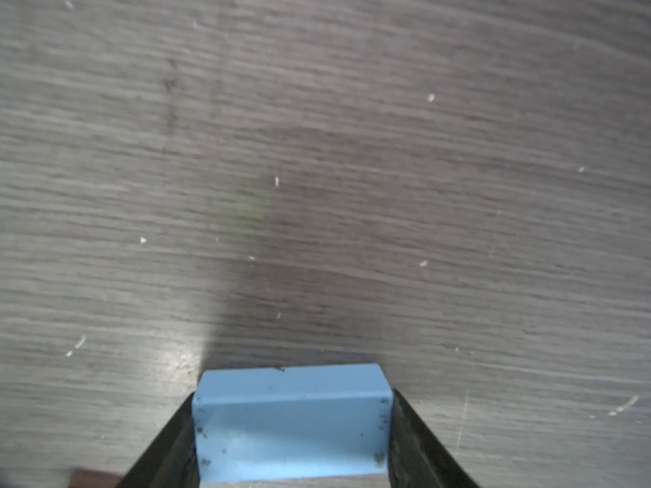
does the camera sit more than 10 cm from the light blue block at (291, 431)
No.
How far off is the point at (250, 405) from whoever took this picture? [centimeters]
The point at (250, 405) sits about 7.3 cm away.
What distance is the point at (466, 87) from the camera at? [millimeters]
The camera is 82 mm from the point at (466, 87).
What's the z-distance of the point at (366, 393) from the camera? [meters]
Depth: 0.079 m.
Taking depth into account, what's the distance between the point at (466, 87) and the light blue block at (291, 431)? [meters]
~0.104 m
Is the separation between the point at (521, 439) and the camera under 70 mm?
No.
